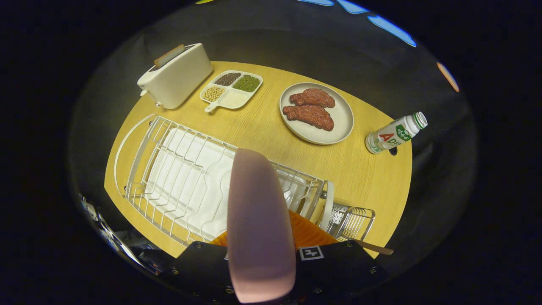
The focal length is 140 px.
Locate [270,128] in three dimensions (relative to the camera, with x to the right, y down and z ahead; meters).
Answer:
(-0.010, -0.080, 0.320)

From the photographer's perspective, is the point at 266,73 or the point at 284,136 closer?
the point at 284,136

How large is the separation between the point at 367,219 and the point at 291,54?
0.592 meters

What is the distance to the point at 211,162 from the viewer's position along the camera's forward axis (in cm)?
28.4

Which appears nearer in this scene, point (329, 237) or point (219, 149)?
point (329, 237)

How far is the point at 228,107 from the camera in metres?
0.320

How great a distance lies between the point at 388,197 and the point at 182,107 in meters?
0.680

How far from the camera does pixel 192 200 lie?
25.6cm

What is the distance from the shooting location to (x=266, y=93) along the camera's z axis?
0.352 metres

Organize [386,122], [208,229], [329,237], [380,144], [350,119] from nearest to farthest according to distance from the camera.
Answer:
1. [329,237]
2. [208,229]
3. [380,144]
4. [350,119]
5. [386,122]

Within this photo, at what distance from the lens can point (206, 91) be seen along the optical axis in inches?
13.24

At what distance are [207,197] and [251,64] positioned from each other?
1.677 ft

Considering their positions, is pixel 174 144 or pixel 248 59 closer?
pixel 174 144

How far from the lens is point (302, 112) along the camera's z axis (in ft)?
1.047

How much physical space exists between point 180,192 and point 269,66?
20.60 inches

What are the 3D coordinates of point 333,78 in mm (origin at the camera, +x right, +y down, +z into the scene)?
(195, -305, 359)

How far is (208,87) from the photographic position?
34.0cm

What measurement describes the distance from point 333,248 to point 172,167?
0.360m

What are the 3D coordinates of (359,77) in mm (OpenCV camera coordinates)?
(272, -298, 311)

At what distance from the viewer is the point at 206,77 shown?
36.7cm

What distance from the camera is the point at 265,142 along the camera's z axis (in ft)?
1.011

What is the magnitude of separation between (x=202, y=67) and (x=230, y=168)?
0.382 meters

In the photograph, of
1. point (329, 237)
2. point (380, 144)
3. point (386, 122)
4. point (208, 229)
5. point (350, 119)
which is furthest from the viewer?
point (386, 122)
